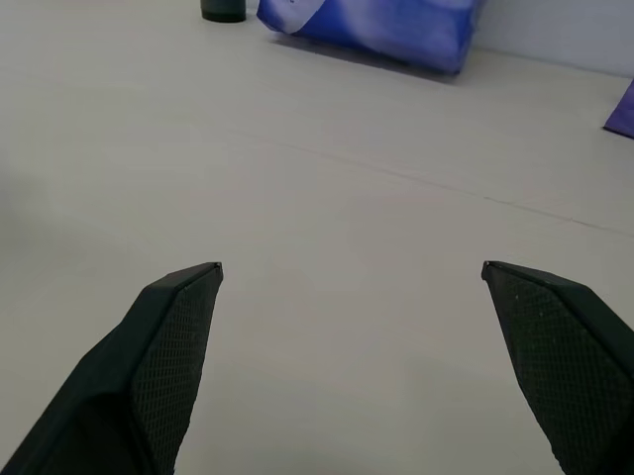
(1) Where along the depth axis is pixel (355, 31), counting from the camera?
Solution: The depth is 17.4 inches.
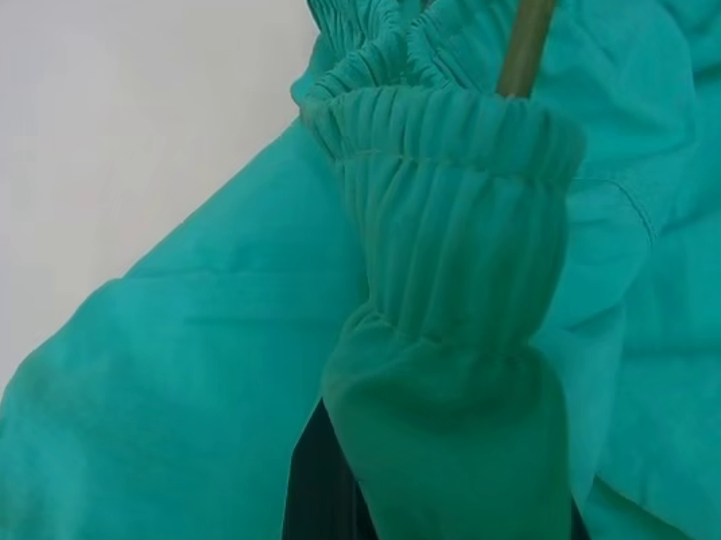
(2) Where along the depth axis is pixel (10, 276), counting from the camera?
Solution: The depth is 8.4 inches.
